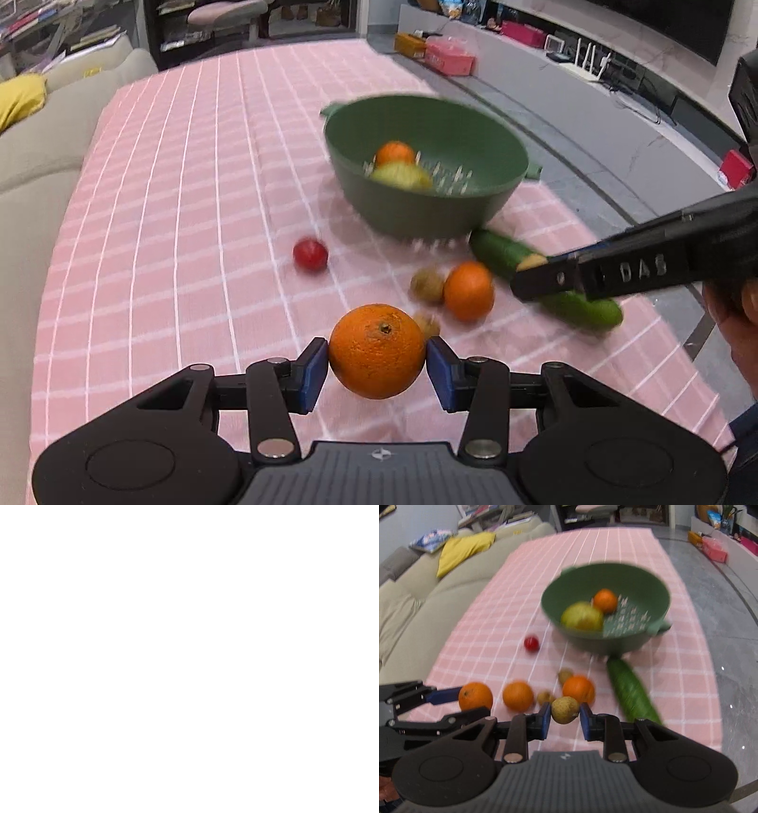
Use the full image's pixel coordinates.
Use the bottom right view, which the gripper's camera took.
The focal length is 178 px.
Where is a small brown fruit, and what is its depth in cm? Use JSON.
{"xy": [564, 709], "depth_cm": 13.2}
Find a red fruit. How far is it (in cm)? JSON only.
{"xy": [531, 642], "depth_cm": 29.8}
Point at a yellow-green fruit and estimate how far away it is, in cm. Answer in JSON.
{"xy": [583, 616], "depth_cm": 25.0}
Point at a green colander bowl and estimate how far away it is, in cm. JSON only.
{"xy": [623, 642], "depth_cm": 20.7}
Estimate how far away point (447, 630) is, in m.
0.454
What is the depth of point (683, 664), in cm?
23.1
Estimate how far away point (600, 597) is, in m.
0.298
